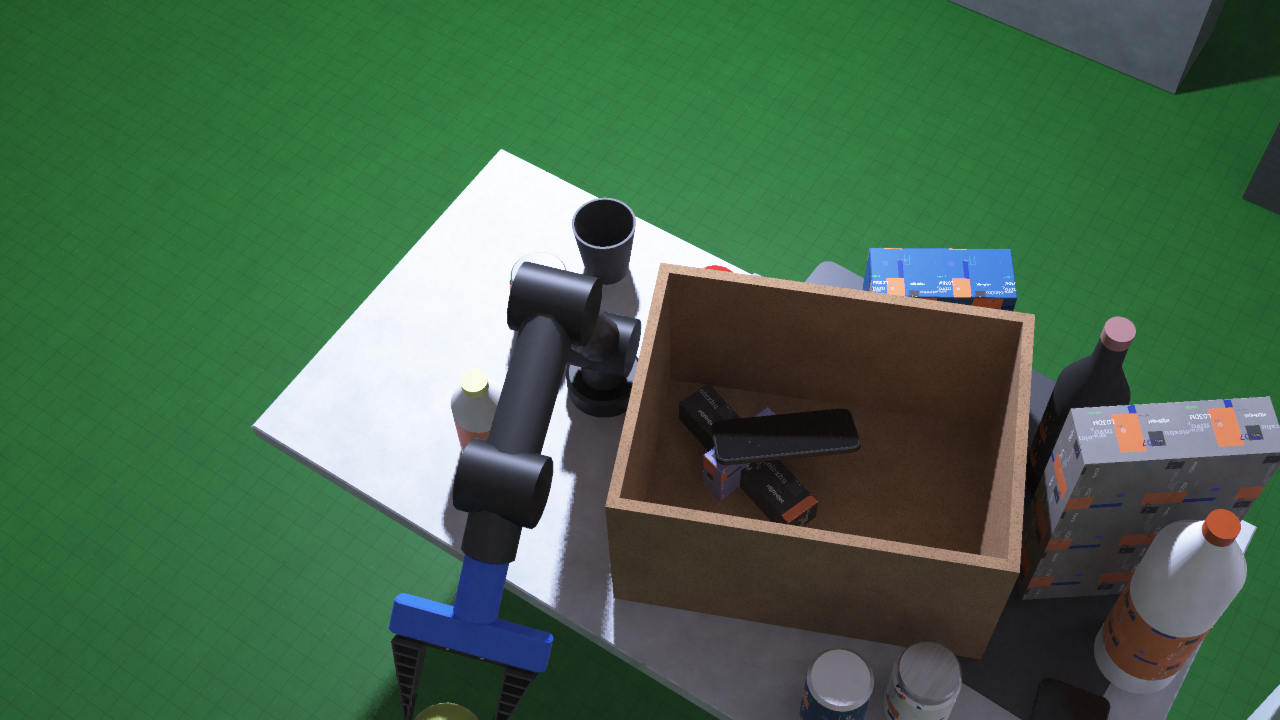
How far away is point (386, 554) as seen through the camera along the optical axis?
2466 millimetres

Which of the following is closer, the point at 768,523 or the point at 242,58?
the point at 768,523

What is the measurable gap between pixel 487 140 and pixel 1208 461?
182.4cm

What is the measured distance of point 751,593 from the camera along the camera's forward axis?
1.581 metres

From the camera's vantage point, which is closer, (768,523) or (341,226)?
(768,523)

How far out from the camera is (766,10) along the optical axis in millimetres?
3112

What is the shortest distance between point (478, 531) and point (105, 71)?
2.051m

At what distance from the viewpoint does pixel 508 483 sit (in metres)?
1.375

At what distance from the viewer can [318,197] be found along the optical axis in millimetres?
2873

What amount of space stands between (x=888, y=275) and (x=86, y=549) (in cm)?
150.7

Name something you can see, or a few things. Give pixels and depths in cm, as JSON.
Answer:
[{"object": "jar", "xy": [923, 683], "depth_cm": 149.2}, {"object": "box", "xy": [756, 476], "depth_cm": 169.0}]

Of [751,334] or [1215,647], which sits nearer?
[751,334]

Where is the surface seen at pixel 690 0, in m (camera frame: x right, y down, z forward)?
(0.105, -0.746, 3.133)

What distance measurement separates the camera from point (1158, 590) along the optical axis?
1.416m

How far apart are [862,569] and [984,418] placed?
1.147ft

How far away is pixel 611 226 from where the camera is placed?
6.182 ft

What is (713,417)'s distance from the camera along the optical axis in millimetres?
1732

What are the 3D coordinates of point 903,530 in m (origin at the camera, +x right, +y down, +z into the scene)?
(0.295, 0.191, 1.693)
